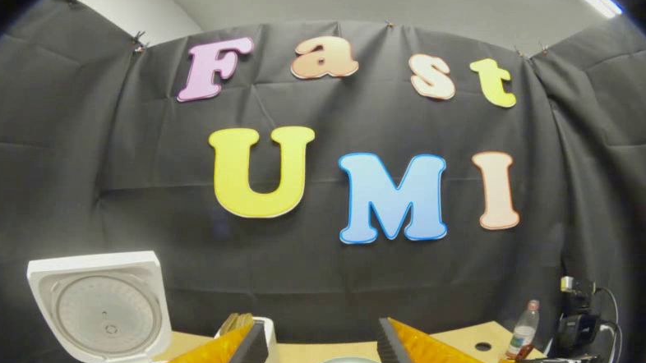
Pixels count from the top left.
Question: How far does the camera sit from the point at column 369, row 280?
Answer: 29.7 in

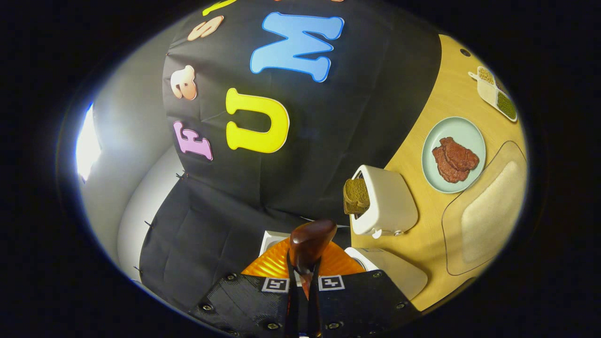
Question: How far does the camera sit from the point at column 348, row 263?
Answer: 3.3 in

